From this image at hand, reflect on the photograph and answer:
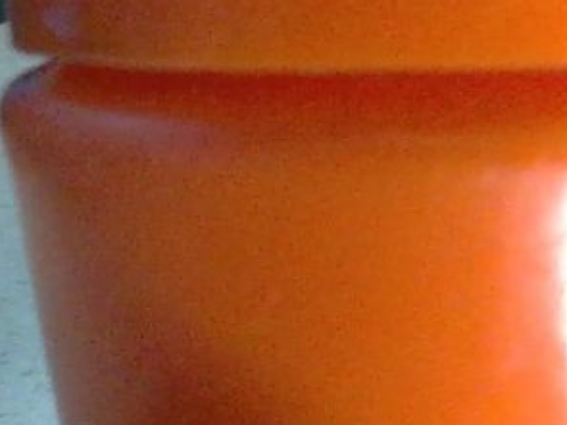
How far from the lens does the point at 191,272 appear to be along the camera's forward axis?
0.04 m

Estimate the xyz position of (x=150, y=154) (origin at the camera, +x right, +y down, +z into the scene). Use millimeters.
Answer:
(-7, -3, 44)

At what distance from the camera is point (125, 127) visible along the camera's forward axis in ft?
0.15

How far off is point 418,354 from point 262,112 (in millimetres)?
16

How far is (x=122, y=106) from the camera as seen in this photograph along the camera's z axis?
46mm

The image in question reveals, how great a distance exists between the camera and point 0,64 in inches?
23.78

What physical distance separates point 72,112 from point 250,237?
14 millimetres

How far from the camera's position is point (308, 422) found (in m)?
0.04

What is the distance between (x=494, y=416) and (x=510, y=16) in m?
0.02

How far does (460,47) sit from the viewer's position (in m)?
0.04

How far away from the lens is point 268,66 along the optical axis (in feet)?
0.14

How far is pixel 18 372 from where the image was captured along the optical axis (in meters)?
0.36

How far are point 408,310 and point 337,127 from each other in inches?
0.42

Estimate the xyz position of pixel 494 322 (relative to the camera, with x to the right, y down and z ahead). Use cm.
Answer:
(1.2, 0.6, 4.0)

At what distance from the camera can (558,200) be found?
0.126 feet

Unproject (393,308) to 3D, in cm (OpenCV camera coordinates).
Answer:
(0.6, 0.5, 4.1)

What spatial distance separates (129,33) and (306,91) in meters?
0.01
